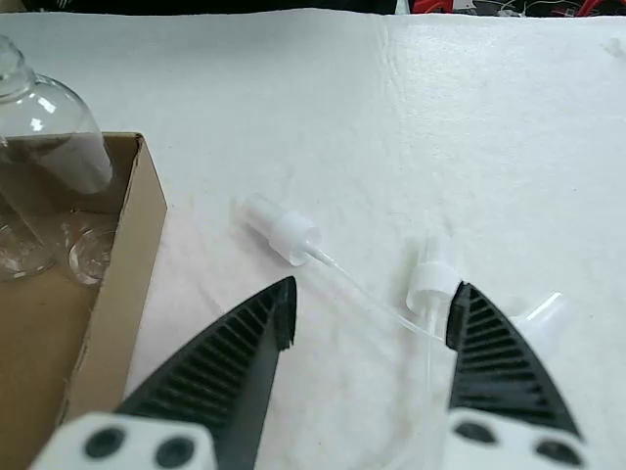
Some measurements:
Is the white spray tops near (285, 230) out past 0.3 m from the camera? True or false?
False

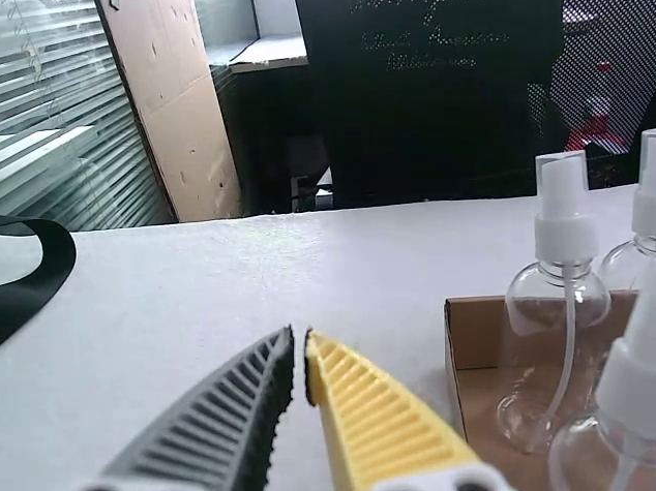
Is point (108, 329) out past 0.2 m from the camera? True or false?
True

